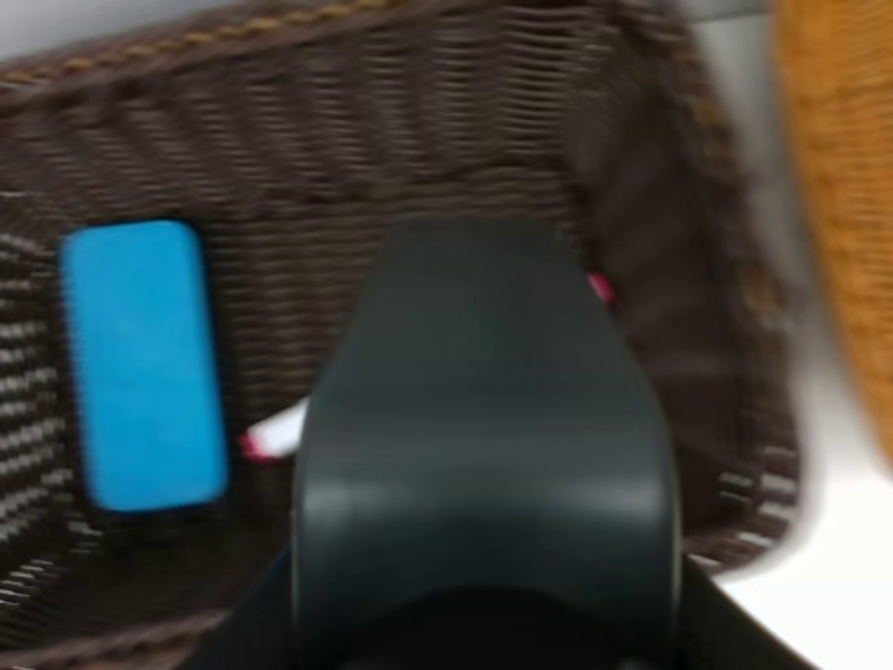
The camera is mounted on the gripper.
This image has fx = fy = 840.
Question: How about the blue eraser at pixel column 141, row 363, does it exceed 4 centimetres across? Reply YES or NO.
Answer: YES

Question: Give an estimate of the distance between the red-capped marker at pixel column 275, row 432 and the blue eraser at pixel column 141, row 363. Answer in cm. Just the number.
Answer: 6.0

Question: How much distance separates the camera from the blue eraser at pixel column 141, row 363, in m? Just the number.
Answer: 0.334

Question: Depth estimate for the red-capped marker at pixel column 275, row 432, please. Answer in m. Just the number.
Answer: 0.329

